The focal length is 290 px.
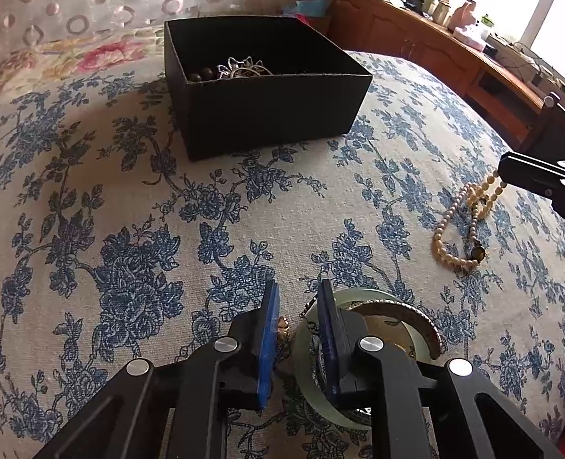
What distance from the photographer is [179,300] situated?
128mm

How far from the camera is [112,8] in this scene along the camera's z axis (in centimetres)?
118.7

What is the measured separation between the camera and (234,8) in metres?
1.570

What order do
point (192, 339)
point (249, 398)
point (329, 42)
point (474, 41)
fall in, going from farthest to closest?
point (474, 41) → point (329, 42) → point (192, 339) → point (249, 398)

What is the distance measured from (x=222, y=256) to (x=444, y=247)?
0.467ft

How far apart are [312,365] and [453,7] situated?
184.1cm

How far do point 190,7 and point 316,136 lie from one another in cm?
199.8

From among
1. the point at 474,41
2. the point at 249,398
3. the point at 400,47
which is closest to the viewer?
the point at 249,398

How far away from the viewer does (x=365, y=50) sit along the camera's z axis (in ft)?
4.661

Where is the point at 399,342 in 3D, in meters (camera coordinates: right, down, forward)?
(0.057, 0.057, 0.128)

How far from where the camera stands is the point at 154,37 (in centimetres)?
88.6

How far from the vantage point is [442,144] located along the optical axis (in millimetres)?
250

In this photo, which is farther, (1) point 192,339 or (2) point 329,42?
(2) point 329,42

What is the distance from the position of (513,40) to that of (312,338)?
6.195 feet

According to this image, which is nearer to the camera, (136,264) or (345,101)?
(136,264)

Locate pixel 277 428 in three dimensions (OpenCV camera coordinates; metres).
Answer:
(-0.003, 0.085, 0.104)

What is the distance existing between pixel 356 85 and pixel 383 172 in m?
0.068

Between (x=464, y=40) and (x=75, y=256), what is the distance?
154.3 centimetres

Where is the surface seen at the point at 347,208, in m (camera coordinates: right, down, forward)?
(0.041, -0.013, 0.179)

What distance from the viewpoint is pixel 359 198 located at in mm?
186

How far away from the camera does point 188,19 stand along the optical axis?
191mm

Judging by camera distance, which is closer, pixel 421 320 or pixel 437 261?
pixel 421 320

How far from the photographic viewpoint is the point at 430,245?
0.573 ft
